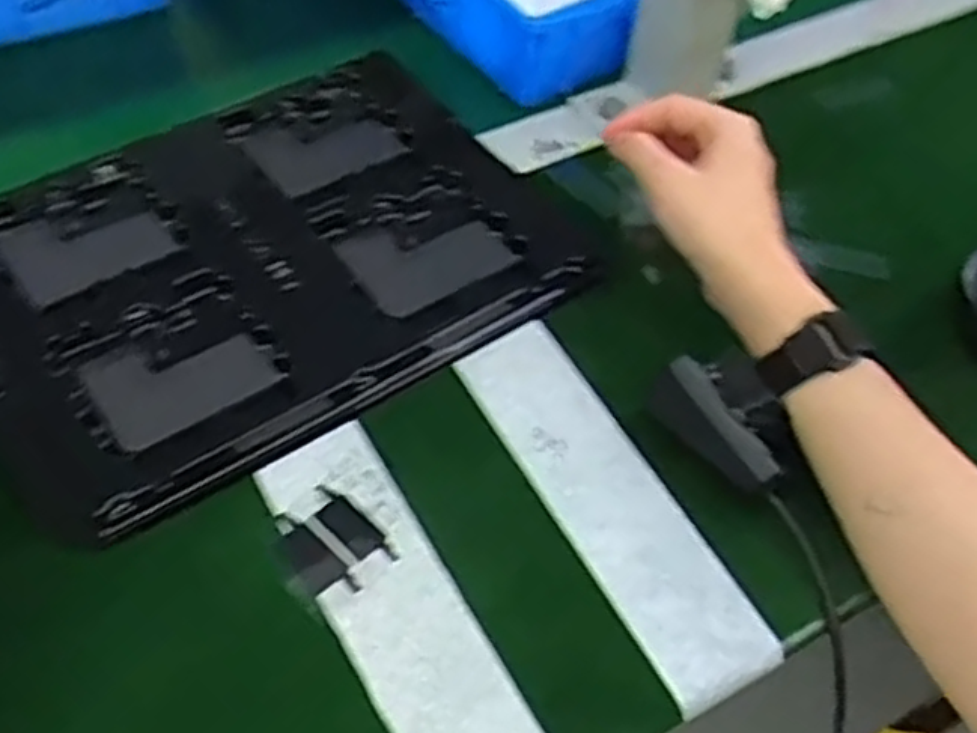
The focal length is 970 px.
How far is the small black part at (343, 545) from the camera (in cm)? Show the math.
Edge pixels: (288, 587), (379, 524)
True span ≈ 4.8 cm
Span in pixels = √((379 - 288)² + (587 - 524)²) = 111 px
Distance = focal length × true span / span in pixels = 970 × 4.8 / 111 = 41.9 cm
